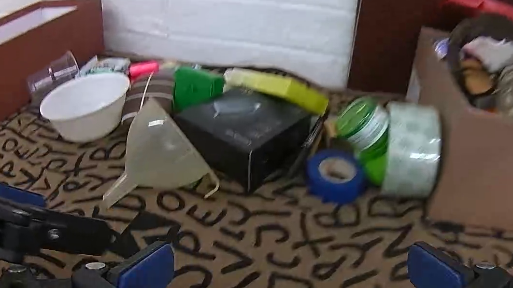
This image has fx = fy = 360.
### Would the translucent funnel @ (160, 149) get closer to the centre if the camera's view shifted left?
A: yes B: no
A: yes

### Imagine arms parked at each side of the frame. Which arm, right or left, would need to stretch less to reach the blue tape roll @ (334, 176)?
A: left B: right
B: right

### Gust hitting the blue tape roll @ (334, 176) on its centre-facing side: would it move right or left in the photo?
A: left B: right
B: right

